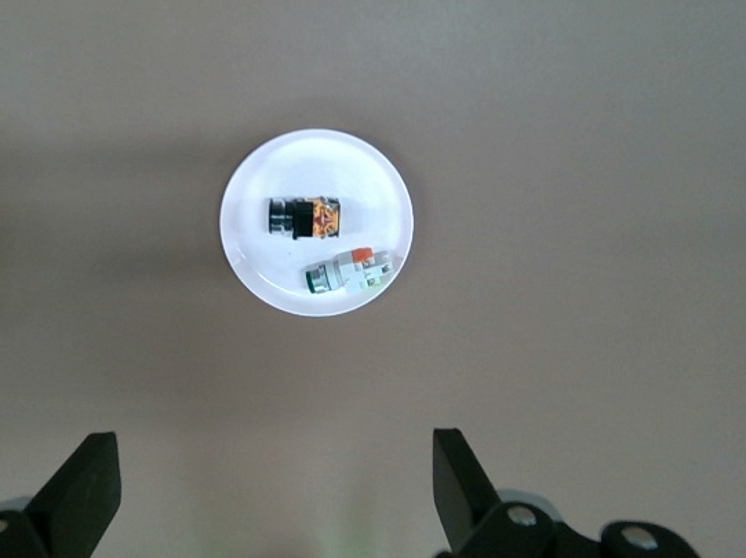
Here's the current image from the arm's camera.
Relative to the gripper, where exactly is the pale round plate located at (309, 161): left/right, above/below, ahead/behind in cm?
right: 1.3, up: 9.9, forward: 35.7
